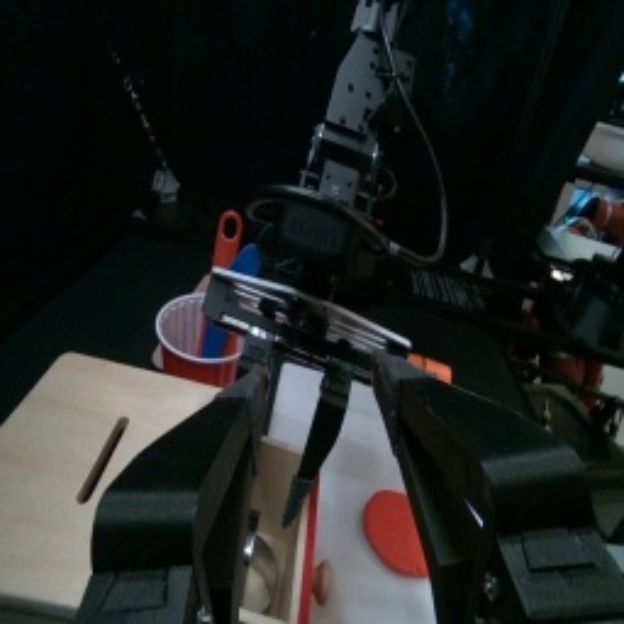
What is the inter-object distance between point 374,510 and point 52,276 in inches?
19.76

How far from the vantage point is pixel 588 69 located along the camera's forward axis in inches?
28.70

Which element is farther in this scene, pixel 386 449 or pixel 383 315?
pixel 383 315

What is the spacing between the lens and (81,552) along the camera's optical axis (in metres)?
0.20

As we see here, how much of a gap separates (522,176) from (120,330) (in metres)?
0.79

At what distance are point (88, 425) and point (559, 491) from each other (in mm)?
278

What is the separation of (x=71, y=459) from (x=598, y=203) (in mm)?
1822

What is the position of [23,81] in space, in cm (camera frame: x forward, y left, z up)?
(45.6, 35.0, 21.0)

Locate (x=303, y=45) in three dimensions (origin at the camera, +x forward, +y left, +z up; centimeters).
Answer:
(73.6, 1.7, 39.0)

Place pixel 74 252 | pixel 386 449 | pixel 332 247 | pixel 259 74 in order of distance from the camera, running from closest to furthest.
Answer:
pixel 332 247 < pixel 386 449 < pixel 74 252 < pixel 259 74

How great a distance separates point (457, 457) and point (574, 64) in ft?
2.94

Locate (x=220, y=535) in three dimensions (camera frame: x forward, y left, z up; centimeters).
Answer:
(10.6, 2.6, -4.7)

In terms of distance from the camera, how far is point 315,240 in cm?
21.6

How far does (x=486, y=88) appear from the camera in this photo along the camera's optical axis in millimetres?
743

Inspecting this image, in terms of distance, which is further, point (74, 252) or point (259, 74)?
point (259, 74)

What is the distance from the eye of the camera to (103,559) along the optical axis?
69 mm

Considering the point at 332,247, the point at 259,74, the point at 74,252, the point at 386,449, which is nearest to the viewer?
the point at 332,247

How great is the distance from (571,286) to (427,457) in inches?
32.14

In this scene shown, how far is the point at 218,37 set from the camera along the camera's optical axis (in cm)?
74.4

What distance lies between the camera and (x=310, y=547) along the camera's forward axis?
242mm

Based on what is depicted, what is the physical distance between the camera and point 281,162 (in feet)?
2.69

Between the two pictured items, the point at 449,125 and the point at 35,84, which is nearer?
the point at 35,84

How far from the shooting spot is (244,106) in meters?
0.79
